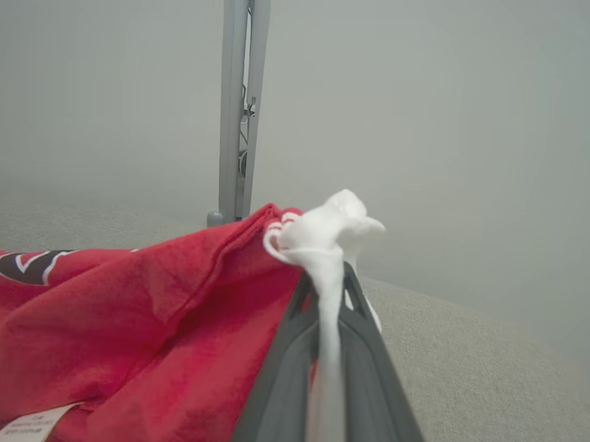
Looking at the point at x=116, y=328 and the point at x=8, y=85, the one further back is the point at x=8, y=85.
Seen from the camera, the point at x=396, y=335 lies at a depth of 27.2 cm.
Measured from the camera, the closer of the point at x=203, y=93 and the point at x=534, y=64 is the point at x=534, y=64.
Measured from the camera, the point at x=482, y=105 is 46.6 cm away.
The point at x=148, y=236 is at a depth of 35.5 cm.
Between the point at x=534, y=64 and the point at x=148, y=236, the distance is 57.5 cm.
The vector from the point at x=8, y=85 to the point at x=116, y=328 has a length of 88.8 cm.
